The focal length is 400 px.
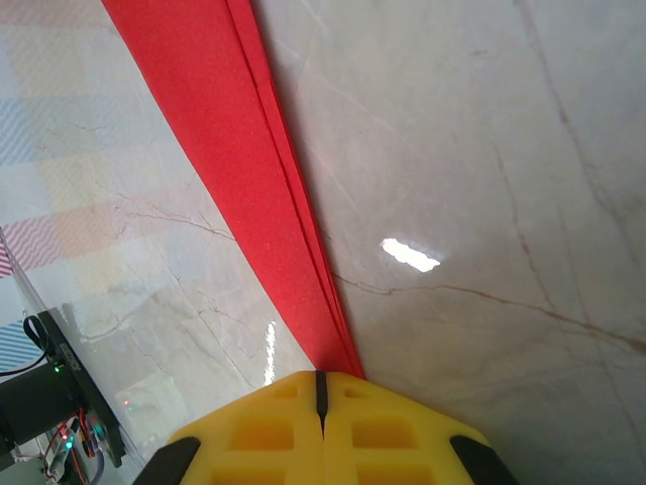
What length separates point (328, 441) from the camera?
0.062m

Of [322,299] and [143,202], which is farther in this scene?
[143,202]

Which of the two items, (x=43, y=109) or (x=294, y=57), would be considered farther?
(x=43, y=109)

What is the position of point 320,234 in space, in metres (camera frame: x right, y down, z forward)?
(0.000, -0.002, 0.080)

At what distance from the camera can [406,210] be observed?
2.52 inches

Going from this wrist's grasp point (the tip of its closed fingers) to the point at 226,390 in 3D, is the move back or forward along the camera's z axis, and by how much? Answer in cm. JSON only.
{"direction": "forward", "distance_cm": 4.9}

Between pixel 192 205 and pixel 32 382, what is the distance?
380 mm

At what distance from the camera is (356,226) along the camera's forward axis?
0.239 ft

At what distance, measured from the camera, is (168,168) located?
120mm

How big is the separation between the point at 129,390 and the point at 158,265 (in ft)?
0.518

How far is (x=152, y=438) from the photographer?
260mm

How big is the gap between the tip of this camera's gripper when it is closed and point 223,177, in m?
0.057

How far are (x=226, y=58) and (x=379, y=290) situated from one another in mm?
55

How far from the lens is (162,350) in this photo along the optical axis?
183mm

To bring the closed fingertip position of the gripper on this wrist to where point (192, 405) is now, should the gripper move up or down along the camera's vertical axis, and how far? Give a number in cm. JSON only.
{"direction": "down", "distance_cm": 3.8}

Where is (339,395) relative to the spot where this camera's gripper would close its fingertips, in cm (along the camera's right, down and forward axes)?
(0.3, -0.6, -1.6)

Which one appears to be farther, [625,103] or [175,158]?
[175,158]

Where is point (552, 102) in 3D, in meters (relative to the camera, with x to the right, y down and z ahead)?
(0.027, -0.016, 0.045)

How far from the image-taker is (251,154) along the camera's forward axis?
8.4cm

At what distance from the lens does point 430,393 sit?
0.073 meters

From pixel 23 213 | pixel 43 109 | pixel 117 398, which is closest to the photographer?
pixel 43 109

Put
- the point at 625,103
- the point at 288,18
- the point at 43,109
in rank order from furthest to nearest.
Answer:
the point at 43,109
the point at 288,18
the point at 625,103

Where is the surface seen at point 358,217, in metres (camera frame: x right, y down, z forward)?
(0.007, -0.005, 0.072)

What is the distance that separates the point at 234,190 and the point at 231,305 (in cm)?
4.1

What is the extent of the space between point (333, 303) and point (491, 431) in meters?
0.036

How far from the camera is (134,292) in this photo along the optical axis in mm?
186
